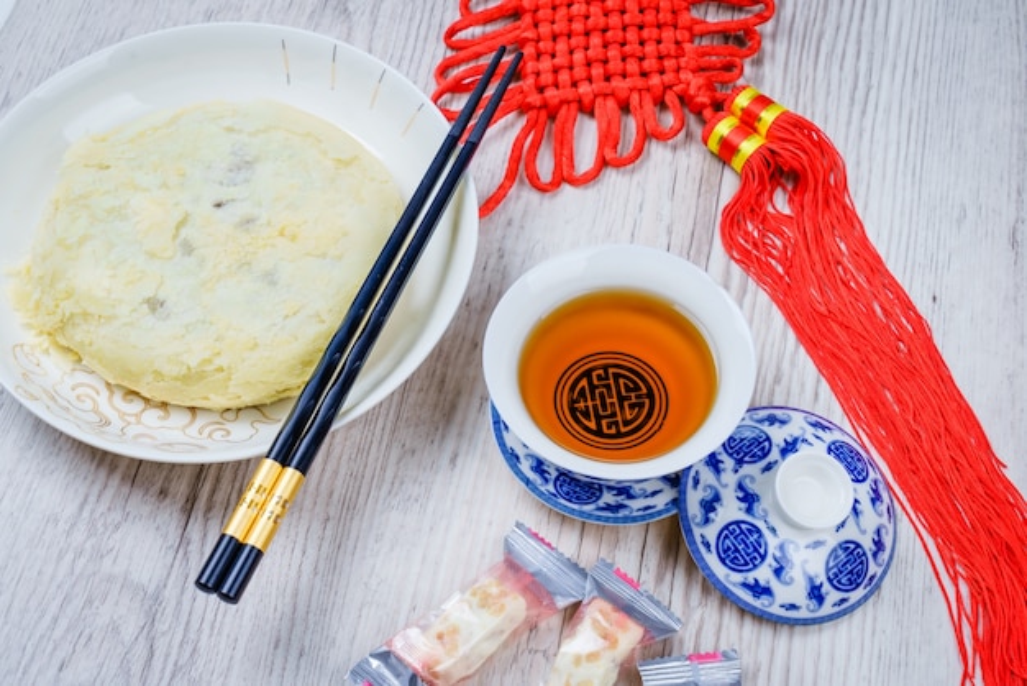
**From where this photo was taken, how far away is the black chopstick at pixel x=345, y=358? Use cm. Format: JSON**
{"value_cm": 52}

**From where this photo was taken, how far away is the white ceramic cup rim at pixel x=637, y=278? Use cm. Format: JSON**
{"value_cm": 54}

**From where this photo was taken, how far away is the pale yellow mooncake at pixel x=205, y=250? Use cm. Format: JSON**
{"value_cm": 54}

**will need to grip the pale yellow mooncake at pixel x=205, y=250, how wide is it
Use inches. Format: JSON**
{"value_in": 6}

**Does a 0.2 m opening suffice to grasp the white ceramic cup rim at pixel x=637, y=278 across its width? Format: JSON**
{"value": true}

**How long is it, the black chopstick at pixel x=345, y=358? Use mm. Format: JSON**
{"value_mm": 219}

